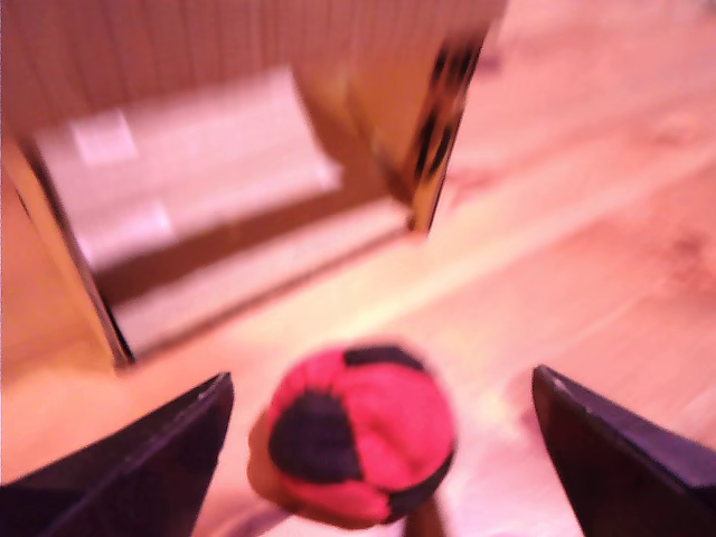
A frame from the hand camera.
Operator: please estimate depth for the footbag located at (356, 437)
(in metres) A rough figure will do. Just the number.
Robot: 0.15
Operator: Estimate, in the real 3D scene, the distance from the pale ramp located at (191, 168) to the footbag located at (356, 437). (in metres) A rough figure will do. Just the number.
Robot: 0.13
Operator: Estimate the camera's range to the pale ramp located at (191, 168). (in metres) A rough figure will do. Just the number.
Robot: 0.21
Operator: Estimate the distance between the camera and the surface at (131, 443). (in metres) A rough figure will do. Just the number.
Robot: 0.09
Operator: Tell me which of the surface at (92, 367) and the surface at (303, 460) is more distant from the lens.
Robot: surface at (92, 367)
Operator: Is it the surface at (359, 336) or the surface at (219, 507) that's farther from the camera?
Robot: surface at (359, 336)
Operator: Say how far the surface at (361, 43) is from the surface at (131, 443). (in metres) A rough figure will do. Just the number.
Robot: 0.12
